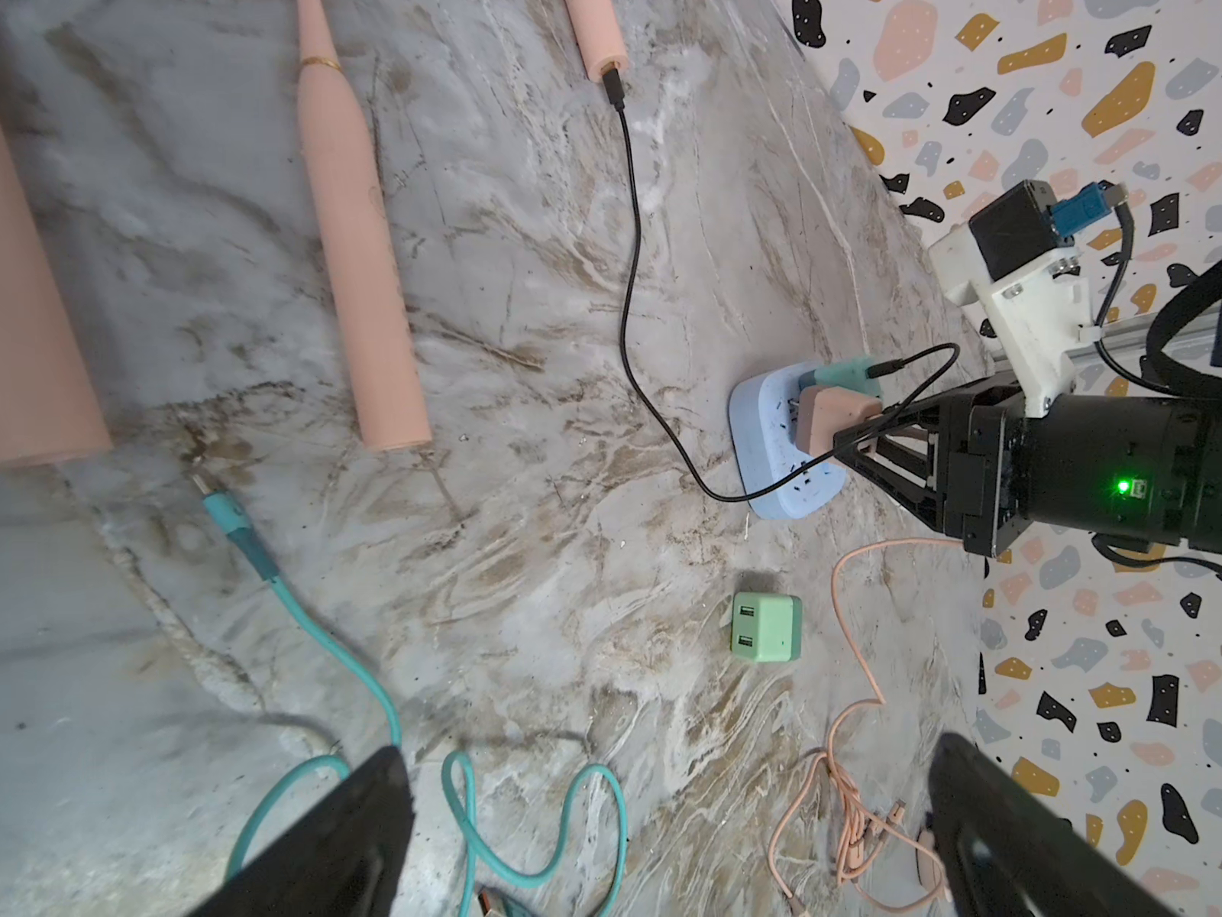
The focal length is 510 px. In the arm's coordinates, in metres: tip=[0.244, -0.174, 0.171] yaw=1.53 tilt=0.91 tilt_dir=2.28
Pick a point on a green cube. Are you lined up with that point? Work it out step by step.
Green cube: at (764, 616)
Where the gripper would land if it went straight down: (397, 640)
Offset right in the image ≈ 0.211 m
Offset up in the image ≈ -0.010 m (measured in the arm's xy plane; from this camera angle, the point appears above the landing spot)
Image right, in the arm's axes = (cos(yaw), sin(yaw)) = (cos(1.53), sin(1.53)) = (0.041, 0.999)
Image up, in the arm's axes = (-sin(yaw), cos(yaw)) = (-0.999, 0.041)
Move = offset right * image right + offset up * image up = 0.211 * (0.041, 0.999) + (-0.010) * (-0.999, 0.041) = (0.019, 0.210) m
New position = tip + move = (0.244, -0.174) + (0.019, 0.210) = (0.263, 0.036) m
Distance to move = sqrt(0.019^2 + 0.210^2) = 0.211 m
Lined up (within 0.02 m)? 0.211 >= 0.02, so no
